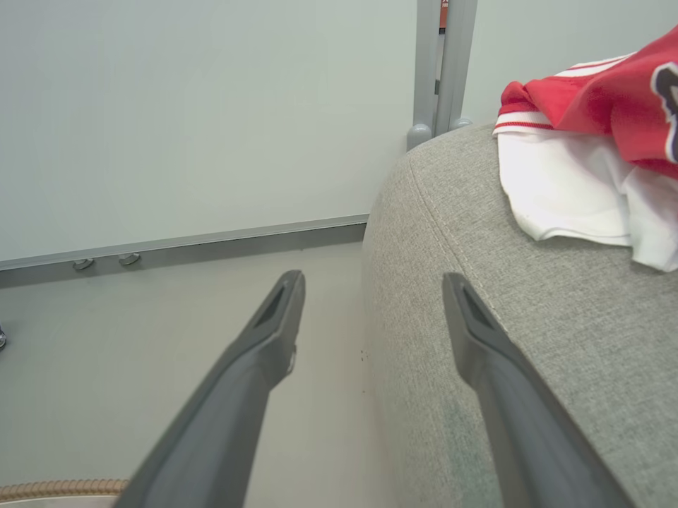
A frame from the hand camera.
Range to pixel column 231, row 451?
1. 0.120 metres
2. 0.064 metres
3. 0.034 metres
2
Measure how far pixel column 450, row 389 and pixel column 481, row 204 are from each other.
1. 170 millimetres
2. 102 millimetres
2
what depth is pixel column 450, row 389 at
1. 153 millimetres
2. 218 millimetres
1
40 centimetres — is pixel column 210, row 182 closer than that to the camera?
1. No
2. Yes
1
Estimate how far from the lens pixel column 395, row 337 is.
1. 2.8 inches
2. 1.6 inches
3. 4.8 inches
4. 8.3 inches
4
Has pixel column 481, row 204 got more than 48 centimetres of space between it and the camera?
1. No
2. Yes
1
